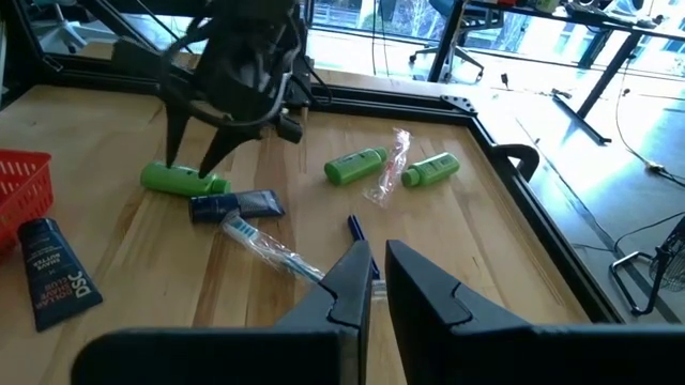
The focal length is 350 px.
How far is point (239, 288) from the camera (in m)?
0.335
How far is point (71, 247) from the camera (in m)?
0.335
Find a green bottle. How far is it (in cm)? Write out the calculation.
Pixel: (353, 166)
Edges: (352, 153), (361, 177)
Size in the image = √((361 - 352)² + (177 - 153)²) = 26 px
True size ≈ 3.7 cm
Depth = focal length · true size / size in the image = 350 · 3.7 / 26 = 49.8 cm
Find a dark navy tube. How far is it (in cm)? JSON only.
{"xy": [62, 289], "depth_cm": 29.3}
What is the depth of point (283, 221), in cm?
40.8
